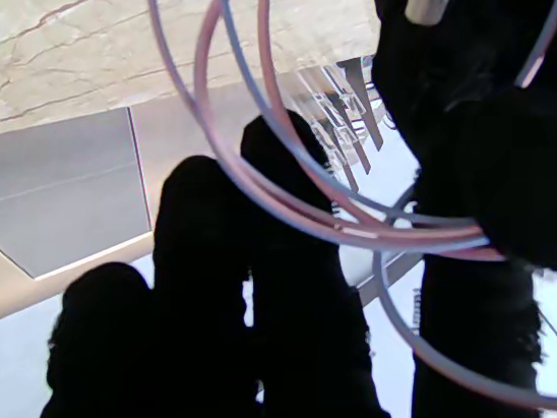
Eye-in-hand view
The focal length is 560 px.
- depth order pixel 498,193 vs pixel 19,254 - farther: pixel 19,254
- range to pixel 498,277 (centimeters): 10.6
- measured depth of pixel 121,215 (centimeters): 53.2
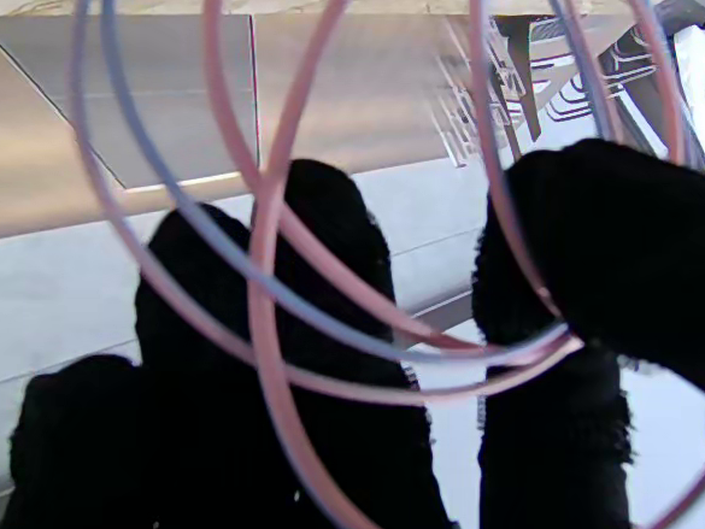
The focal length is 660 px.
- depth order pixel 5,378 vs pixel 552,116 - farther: pixel 552,116
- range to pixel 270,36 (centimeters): 55.4
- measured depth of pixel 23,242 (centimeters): 42.1
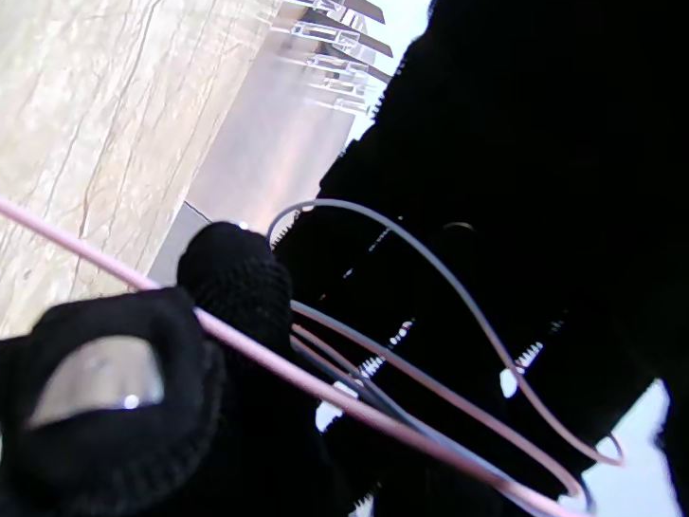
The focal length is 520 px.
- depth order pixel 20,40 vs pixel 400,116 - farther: pixel 20,40
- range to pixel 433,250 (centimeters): 12.4
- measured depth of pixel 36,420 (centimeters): 4.5
